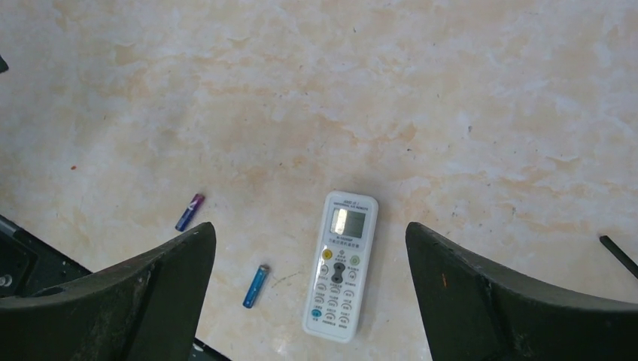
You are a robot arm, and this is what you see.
Horizontally, the blue battery at (262, 271) is offset from the gripper to the left.
Lining my fingers up with the remote at (350, 210) takes a sideways move of 1.3 inches right.
The axial distance from the jaws to the remote at (350, 210) is 3.6 inches.
